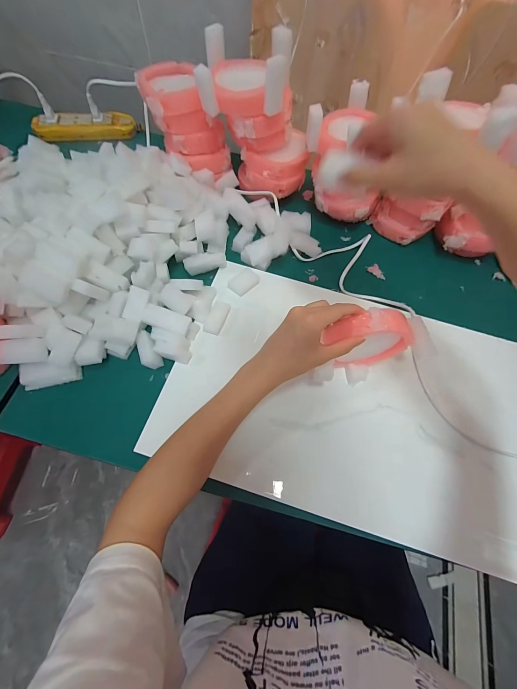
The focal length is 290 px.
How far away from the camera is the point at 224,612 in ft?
1.295

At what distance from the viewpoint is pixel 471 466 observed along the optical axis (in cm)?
35.0

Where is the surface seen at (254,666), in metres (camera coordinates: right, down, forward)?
(-0.003, 0.266, 0.240)

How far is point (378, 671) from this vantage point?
0.221 metres

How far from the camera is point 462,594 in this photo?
0.903 metres

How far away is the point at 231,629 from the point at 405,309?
439 mm

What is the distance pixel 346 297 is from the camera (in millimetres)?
445

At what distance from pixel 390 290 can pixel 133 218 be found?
15.56 inches

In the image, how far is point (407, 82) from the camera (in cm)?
48.7

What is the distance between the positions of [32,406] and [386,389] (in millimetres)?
447

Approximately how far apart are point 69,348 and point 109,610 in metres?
0.265

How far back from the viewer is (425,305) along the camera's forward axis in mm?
453

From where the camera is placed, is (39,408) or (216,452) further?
(39,408)

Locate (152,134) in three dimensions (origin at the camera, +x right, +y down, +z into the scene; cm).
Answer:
(-18.8, -37.3, 51.8)

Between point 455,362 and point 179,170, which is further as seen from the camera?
point 179,170

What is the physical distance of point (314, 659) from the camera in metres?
0.248

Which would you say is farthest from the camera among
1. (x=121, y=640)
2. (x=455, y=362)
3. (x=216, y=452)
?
(x=455, y=362)

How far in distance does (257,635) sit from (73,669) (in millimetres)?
160

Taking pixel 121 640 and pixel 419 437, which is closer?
pixel 121 640

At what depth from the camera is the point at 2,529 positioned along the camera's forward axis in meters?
0.893

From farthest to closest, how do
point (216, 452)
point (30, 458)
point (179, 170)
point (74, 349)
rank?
point (30, 458) > point (179, 170) > point (74, 349) > point (216, 452)

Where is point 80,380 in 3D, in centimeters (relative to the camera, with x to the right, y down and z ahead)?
(-23.1, 4.7, 37.8)

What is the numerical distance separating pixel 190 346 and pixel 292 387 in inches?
5.77
